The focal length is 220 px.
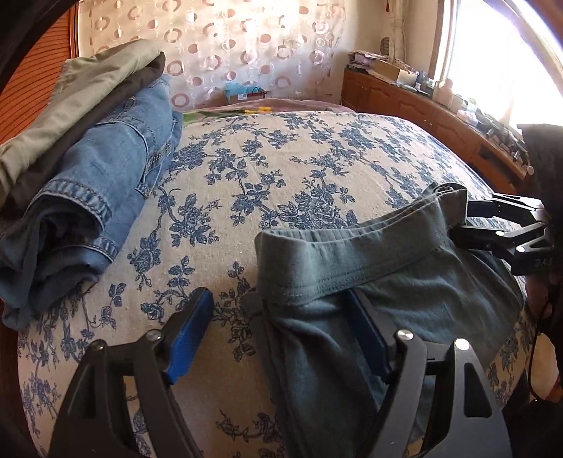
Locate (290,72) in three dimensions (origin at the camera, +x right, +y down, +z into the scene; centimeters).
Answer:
(9.4, -147.6, 157.5)

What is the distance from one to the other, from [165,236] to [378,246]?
0.494ft

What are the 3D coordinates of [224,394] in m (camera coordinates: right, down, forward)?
(-0.029, 0.083, 0.087)

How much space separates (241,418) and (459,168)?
1.445 feet

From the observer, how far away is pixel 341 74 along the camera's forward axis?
66.17 inches

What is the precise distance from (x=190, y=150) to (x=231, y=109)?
41.03 inches

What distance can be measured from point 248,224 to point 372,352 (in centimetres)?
12.1

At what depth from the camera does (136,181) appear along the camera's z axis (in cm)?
11.5

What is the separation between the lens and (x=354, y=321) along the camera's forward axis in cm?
9.6

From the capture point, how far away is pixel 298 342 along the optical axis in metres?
0.094

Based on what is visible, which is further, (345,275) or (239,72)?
(239,72)

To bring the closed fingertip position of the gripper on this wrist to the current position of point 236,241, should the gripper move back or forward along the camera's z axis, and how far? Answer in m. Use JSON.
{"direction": "forward", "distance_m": 0.021}

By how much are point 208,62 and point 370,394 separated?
2.075 m

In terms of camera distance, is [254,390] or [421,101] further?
[421,101]

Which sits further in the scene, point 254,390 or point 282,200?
point 282,200

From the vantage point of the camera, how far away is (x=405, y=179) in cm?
21.9

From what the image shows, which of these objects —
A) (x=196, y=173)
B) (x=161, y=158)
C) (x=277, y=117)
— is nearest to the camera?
(x=161, y=158)

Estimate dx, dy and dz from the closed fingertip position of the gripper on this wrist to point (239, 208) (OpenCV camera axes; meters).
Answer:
(-0.032, -0.055, 0.042)

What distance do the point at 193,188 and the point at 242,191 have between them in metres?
0.048

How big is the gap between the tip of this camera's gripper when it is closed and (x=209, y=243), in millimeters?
60

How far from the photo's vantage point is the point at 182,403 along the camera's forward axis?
0.261 ft

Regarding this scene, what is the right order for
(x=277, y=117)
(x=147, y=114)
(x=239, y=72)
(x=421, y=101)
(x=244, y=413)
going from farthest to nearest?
(x=239, y=72) → (x=421, y=101) → (x=277, y=117) → (x=147, y=114) → (x=244, y=413)

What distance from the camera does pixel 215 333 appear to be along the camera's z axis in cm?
10.8

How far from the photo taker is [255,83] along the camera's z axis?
1.607m

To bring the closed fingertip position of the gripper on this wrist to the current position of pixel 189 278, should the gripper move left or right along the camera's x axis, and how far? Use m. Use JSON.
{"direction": "left", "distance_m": 0.058}

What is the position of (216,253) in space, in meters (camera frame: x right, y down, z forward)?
(-0.043, 0.013, 0.144)

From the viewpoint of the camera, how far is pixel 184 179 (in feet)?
0.643
